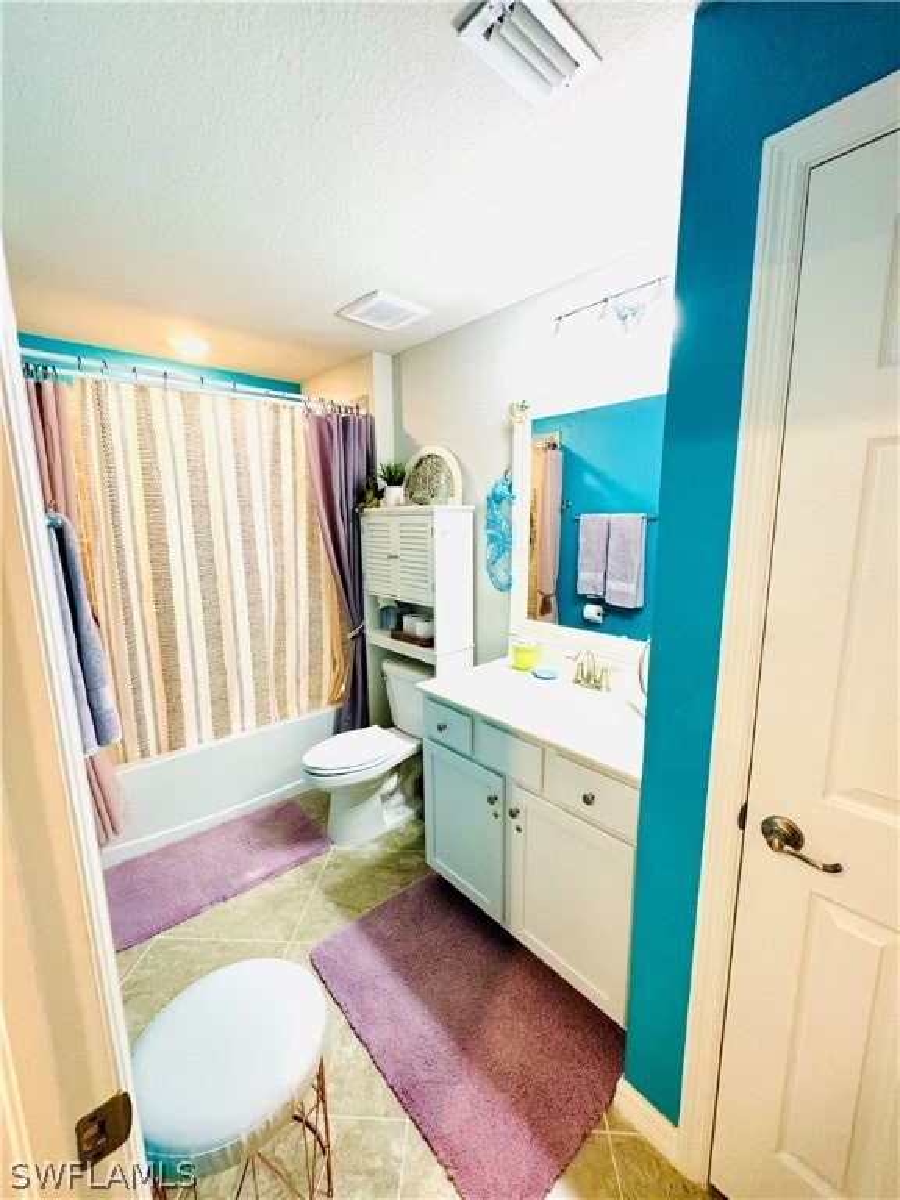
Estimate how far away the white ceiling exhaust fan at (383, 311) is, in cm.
201.8
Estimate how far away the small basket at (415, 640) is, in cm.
243.0
